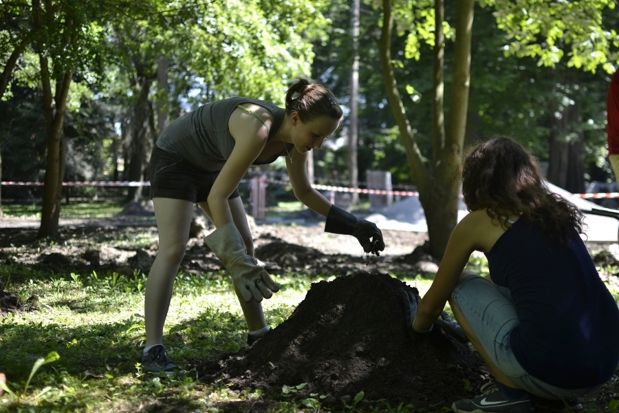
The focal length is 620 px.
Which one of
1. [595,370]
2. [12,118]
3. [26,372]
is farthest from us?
[12,118]

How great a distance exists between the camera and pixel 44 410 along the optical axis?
8.30ft

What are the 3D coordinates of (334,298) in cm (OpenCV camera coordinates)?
(14, 52, 350)

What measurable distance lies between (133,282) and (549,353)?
422 cm

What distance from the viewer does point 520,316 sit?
8.27 feet

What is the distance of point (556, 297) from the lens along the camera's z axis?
243cm

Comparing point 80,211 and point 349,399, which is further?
point 80,211

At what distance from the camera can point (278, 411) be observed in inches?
106

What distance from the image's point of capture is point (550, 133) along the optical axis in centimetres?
2358

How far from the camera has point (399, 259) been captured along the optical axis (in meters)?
8.27

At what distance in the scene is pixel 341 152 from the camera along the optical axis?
3422 centimetres

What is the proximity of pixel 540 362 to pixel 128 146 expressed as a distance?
20.7 m

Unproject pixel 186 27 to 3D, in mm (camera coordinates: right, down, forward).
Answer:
(-1862, -2707, 9383)

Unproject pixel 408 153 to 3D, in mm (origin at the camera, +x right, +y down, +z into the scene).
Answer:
(1298, -692, 8133)

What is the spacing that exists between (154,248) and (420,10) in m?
5.11

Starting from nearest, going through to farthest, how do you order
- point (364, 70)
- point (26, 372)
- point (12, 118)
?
point (26, 372) → point (12, 118) → point (364, 70)

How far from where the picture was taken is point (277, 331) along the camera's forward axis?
134 inches

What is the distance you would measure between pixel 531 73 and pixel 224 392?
20914 millimetres

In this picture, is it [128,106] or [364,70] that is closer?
[128,106]

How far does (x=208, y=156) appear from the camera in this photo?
132 inches

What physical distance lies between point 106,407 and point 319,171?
33474 millimetres

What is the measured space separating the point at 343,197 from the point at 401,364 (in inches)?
849

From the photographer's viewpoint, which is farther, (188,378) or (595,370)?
(188,378)
